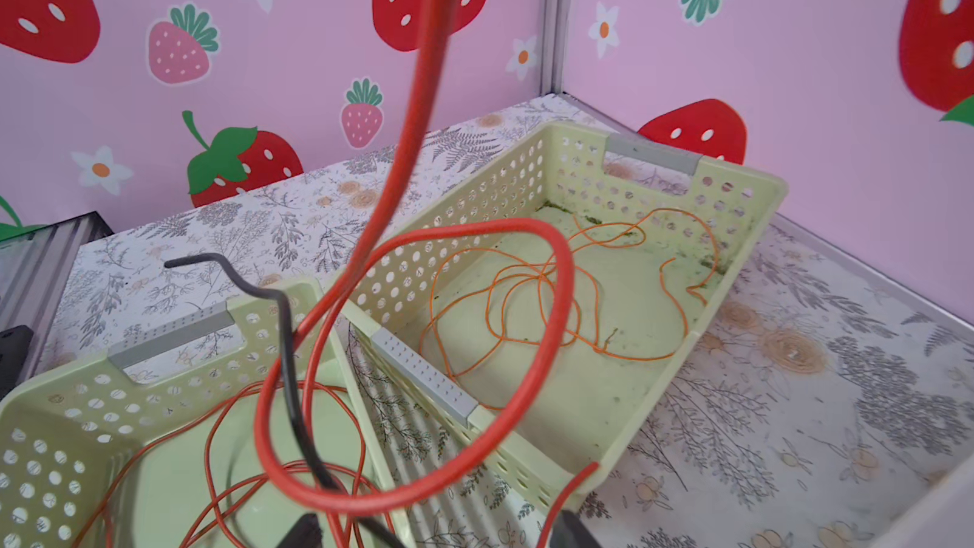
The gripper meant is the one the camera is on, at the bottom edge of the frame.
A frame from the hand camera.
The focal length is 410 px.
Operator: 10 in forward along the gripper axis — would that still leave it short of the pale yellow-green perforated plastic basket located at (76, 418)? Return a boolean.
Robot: False
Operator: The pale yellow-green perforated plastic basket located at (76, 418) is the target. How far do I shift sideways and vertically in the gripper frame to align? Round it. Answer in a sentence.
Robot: The in-plane displacement from the gripper axis to the pale yellow-green perforated plastic basket located at (76, 418) amounts to 10 in to the left and 4 in down.
